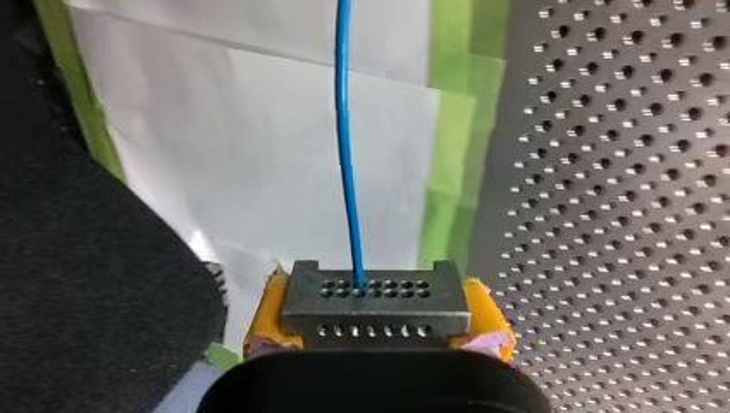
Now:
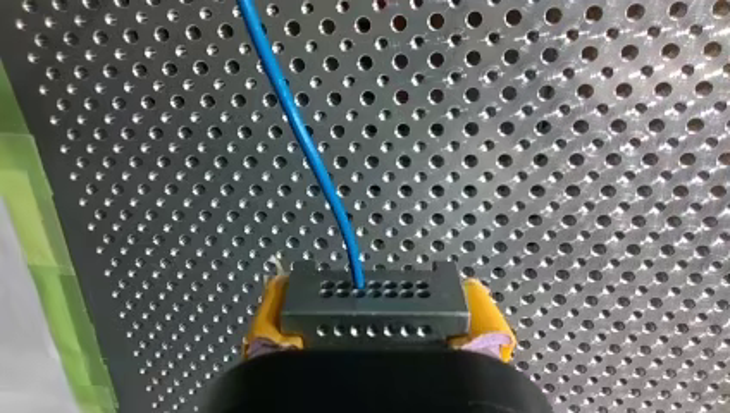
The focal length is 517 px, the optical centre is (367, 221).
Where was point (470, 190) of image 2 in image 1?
out of view
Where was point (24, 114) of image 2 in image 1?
[502, 38]
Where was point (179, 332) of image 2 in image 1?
[564, 285]
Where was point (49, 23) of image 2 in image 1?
out of view
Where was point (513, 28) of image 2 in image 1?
out of view
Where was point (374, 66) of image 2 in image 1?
out of view
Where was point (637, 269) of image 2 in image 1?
out of view
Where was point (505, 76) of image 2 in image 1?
out of view
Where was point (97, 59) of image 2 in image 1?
out of view
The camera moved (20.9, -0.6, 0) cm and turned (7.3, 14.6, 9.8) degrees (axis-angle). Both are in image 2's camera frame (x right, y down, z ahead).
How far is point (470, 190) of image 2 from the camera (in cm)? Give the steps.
Same point in image 1: out of view, so can't triangulate
Estimated depth ≈ 32.8 cm
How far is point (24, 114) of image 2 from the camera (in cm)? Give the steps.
Same point in image 1: (502, 38)
Lens distortion: small
Without the rotation = (502, 38) rotated by (-7.3, -14.6, -9.8) degrees = (340, 105)
Shift in x = 340 - 24 = 316 px
Pixels from centre = 340 - 367 = -27 px
Depth = (focal length × move right - pixels from centre × move ahead) / shift = (517 × 20.9 - (-27) × 0) / 316 = (10805.3 - 0) / 316 = 10805.3 / 316 = 34.2 cm
